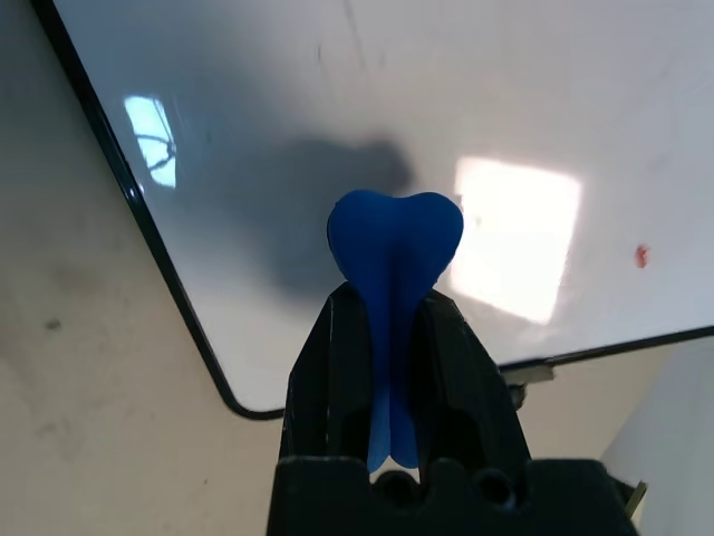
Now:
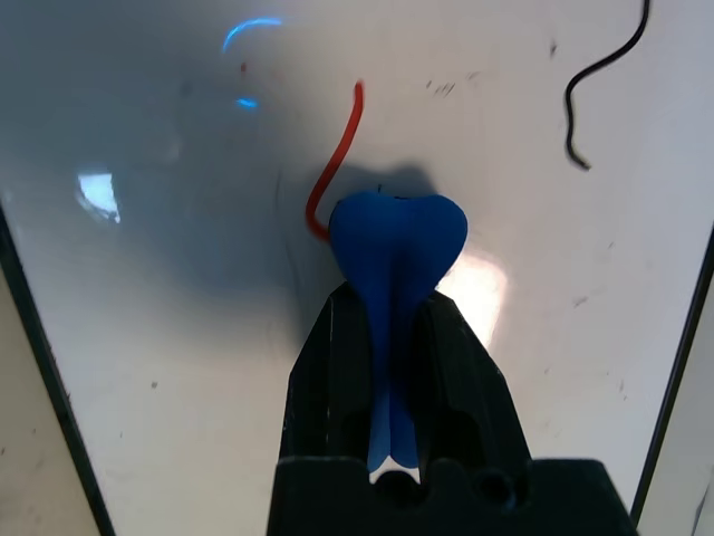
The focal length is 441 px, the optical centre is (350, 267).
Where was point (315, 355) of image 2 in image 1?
on the gripper
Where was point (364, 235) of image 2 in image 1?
moved
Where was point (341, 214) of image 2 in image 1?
on the gripper
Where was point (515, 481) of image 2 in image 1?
on the gripper
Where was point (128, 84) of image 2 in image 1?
out of view
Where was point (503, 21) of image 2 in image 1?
out of view
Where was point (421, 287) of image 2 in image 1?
on the gripper
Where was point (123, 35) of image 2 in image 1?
out of view
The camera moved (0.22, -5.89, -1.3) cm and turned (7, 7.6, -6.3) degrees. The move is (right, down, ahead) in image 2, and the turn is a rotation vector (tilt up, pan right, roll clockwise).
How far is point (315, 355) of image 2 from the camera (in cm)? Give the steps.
In image 1: it moves with the camera, so can't triangulate
Depth ~ 9.0 cm
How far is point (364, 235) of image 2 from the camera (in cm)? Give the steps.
In image 1: it moved, so can't triangulate
Depth ~ 10.6 cm
